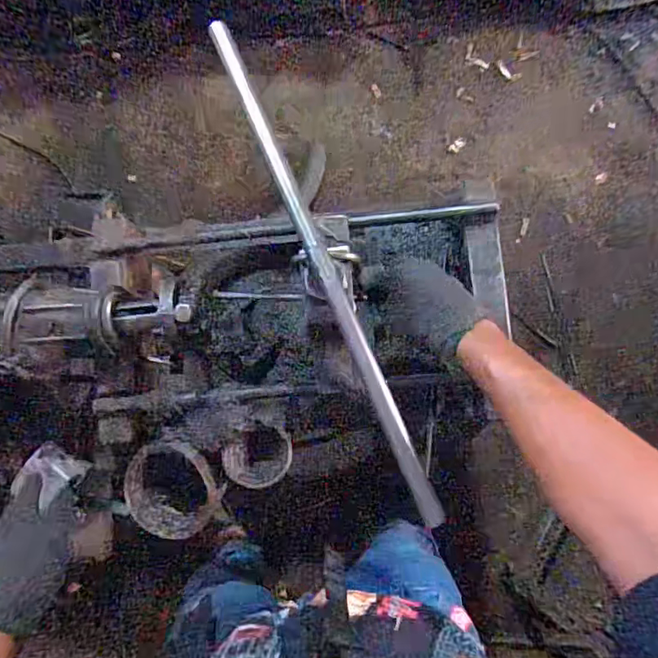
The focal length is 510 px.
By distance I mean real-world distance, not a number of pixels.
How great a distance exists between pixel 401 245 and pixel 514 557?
1.417 feet

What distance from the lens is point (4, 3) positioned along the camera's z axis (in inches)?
55.52

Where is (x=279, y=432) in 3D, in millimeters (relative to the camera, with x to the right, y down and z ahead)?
(-65, 136, 674)

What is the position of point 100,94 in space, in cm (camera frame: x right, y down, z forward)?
(-65.4, -67.0, 147.1)

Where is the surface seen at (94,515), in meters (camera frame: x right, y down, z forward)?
(-0.327, 0.260, 0.719)

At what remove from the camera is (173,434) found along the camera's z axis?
2.179 ft

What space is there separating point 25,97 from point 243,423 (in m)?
1.39

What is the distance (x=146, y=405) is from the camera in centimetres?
66.1

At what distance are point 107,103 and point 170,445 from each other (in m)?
1.22

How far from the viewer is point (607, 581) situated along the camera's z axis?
331mm

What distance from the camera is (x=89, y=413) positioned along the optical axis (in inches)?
26.76

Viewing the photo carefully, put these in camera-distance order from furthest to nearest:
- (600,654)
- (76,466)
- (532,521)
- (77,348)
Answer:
(76,466) → (77,348) → (532,521) → (600,654)

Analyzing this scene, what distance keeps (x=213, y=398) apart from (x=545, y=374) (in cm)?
40.2

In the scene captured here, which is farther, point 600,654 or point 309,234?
point 309,234

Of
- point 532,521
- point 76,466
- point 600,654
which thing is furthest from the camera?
point 76,466

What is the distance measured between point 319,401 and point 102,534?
0.37 meters

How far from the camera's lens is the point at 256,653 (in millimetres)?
445

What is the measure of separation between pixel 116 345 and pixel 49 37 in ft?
4.30

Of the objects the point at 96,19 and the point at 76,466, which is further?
the point at 96,19

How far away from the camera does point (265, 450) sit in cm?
67.4

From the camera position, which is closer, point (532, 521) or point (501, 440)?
point (532, 521)

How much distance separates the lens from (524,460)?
405 mm

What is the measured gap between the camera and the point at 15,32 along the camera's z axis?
4.744 feet
